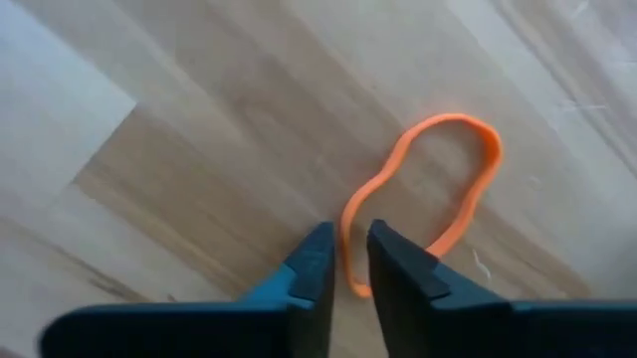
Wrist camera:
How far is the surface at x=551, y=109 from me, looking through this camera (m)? 0.118 m from the camera.
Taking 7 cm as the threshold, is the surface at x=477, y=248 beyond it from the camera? yes
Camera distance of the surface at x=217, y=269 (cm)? That's 10.9 cm.
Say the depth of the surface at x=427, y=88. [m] Its depth is about 0.109 m.
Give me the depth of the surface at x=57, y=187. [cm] Somewhere near 9.7 cm.
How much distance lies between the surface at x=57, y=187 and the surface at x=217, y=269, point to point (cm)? Around 5.4 cm.
